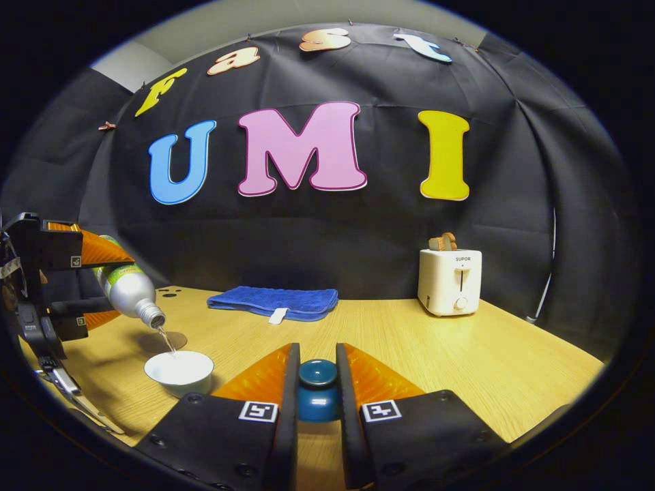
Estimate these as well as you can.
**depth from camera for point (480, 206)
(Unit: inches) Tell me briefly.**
The camera is separated from point (480, 206) by 20.0 in.

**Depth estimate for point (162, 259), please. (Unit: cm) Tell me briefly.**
The range from the camera to point (162, 259) is 69.6 cm.

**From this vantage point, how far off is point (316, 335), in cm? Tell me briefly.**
The distance from the camera to point (316, 335) is 39.1 cm.

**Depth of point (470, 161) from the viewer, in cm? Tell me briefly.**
Relative to the camera, point (470, 161) sits at a depth of 48.2 cm.

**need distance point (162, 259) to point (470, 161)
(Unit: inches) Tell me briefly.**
A string stretched from point (162, 259) to point (470, 161) would measure 44.8 in.

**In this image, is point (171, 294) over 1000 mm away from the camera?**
No.

